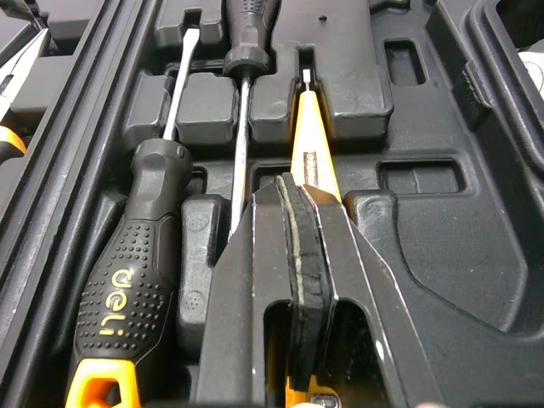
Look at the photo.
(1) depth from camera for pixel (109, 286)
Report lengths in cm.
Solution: About 8.5 cm.
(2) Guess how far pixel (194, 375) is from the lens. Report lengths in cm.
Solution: About 8.9 cm.
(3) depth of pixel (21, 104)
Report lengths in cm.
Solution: About 12.7 cm.
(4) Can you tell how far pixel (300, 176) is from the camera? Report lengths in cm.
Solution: About 10.2 cm.
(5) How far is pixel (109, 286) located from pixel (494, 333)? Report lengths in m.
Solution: About 0.097 m.
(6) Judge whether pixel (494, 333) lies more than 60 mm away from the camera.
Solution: Yes.
